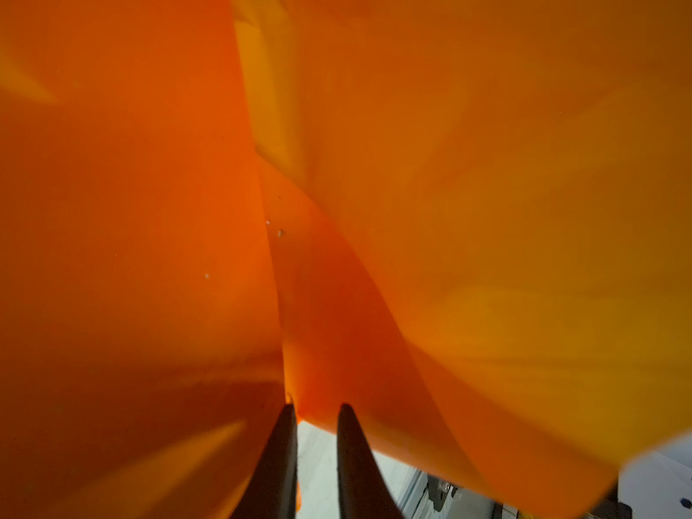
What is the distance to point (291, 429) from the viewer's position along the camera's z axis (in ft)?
0.265

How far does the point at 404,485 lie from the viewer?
26.2 centimetres

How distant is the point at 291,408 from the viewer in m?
0.090

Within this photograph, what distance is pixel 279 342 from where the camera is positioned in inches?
4.20

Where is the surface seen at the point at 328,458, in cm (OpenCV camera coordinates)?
(-1.1, 10.8, 17.1)

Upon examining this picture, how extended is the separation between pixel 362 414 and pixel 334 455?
0.282ft

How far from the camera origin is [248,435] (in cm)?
9.8

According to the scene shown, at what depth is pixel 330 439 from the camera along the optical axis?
0.560ft

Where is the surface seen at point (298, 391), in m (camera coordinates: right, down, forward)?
(-0.019, 0.049, 0.115)

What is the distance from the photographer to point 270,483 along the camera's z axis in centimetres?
6.3

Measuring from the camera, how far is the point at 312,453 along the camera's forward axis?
0.160 meters

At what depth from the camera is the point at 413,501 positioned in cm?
28.2

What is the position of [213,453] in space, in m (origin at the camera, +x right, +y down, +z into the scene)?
(-0.041, 0.056, 0.088)
